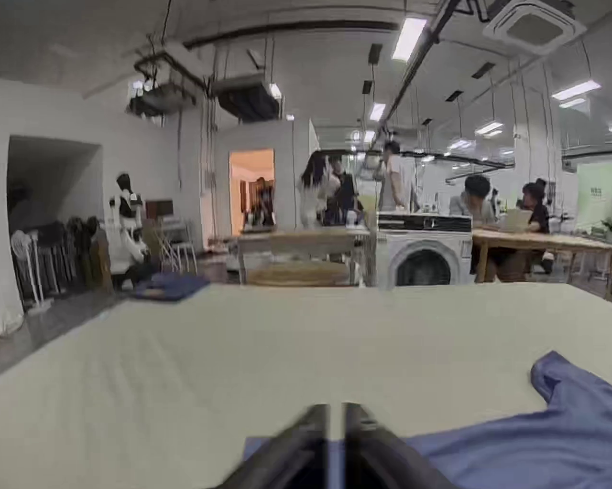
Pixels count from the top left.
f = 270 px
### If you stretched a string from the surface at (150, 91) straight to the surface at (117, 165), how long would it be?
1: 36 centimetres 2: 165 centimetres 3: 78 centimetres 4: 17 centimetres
2

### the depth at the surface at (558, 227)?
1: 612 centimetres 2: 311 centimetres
2

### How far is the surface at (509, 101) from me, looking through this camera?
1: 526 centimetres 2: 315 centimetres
1

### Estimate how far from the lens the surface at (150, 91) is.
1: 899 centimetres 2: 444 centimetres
2

